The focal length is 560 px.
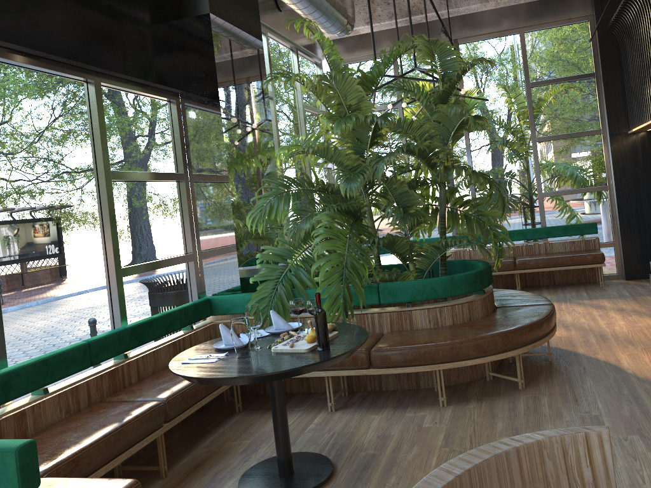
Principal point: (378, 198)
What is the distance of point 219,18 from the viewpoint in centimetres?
503

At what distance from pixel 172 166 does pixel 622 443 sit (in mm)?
3920

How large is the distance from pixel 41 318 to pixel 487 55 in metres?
6.88

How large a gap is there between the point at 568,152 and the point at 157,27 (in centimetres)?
587

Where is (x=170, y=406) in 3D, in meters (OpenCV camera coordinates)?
(-1.25, 1.24, 3.38)

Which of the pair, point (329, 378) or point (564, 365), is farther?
point (564, 365)

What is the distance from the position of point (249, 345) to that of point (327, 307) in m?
1.20

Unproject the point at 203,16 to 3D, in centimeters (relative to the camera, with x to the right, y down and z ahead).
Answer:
(-153, -158, 488)

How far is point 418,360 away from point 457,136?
5.22 m

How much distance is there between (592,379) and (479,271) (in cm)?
114

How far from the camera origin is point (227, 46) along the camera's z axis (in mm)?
5117

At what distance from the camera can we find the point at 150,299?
4368mm

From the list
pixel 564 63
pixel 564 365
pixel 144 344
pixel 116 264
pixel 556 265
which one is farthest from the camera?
pixel 564 63

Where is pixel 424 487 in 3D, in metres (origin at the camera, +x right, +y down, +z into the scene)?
(0.06, 0.38, 0.74)

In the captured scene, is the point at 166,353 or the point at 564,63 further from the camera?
the point at 564,63

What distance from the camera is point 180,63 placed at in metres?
4.87

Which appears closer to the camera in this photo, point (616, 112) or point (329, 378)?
point (329, 378)

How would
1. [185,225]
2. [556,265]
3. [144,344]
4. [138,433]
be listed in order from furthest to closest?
[556,265] > [185,225] > [144,344] > [138,433]

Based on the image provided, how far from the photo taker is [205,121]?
16.1 feet

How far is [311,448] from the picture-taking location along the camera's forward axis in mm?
3539

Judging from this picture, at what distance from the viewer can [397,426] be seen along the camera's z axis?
372 cm

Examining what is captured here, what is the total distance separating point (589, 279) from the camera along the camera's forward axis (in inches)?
316

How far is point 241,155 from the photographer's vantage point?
515cm
